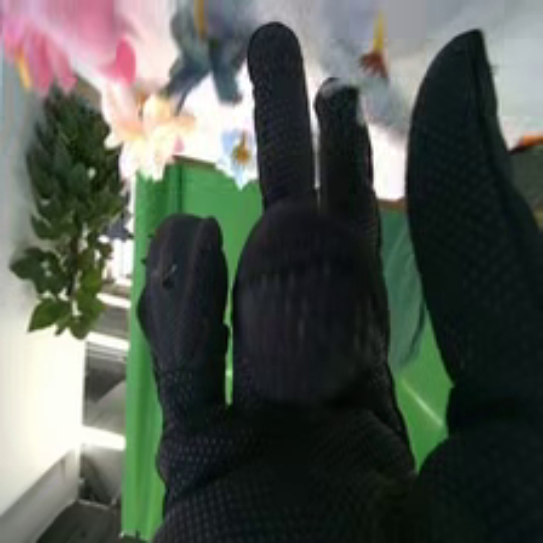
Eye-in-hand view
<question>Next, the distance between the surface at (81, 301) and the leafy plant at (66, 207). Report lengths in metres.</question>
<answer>about 0.50 metres</answer>
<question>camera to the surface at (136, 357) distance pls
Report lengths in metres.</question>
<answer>about 1.27 metres</answer>
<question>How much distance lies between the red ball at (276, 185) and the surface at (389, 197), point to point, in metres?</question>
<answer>This image doesn't seem to have a red ball in it.</answer>
